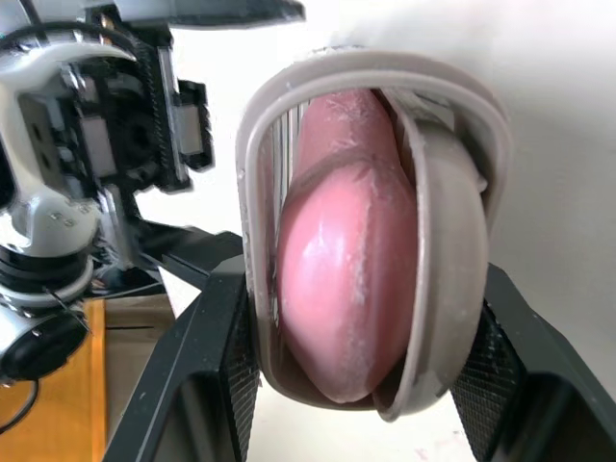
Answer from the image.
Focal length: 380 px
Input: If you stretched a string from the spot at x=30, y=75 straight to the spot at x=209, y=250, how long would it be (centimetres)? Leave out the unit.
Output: 8.6
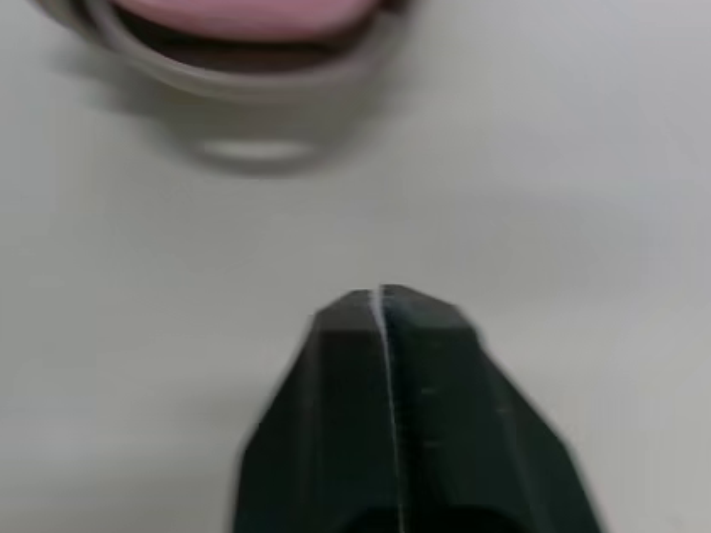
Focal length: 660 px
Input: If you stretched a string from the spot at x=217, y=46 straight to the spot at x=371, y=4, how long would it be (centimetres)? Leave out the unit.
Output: 2.9
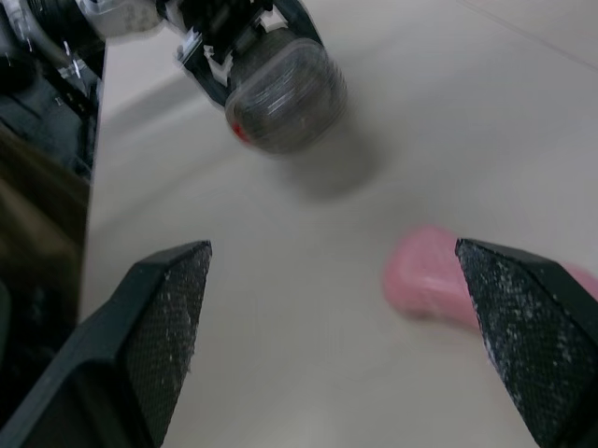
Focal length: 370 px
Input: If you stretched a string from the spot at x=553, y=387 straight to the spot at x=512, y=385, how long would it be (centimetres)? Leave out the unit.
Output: 1.3
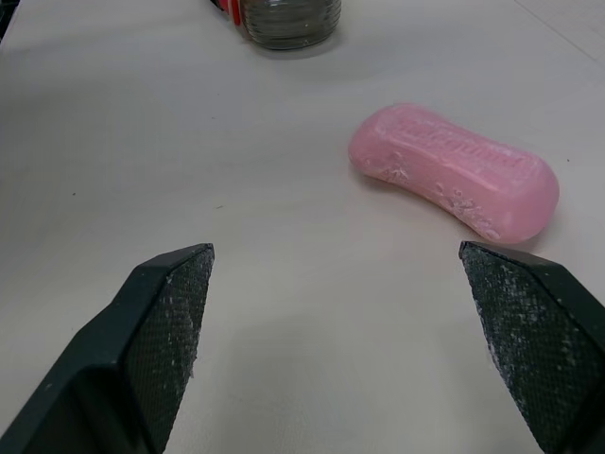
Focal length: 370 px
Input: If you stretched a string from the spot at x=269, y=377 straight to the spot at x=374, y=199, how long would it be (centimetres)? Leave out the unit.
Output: 9.3
